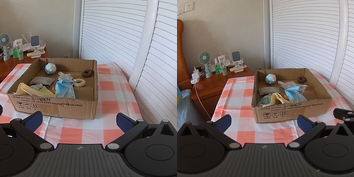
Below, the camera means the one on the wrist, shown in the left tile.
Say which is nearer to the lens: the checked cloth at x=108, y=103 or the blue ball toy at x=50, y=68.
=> Looks like the checked cloth.
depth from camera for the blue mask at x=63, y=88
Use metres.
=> Its depth is about 0.364 metres.
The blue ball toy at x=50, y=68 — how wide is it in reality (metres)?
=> 0.047 metres, roughly.
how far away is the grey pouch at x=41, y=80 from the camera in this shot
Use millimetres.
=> About 382 millimetres from the camera.
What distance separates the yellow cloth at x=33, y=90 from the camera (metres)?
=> That's 0.270 metres.
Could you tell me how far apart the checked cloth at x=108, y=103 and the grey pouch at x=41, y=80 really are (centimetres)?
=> I'd say 23.8 centimetres.
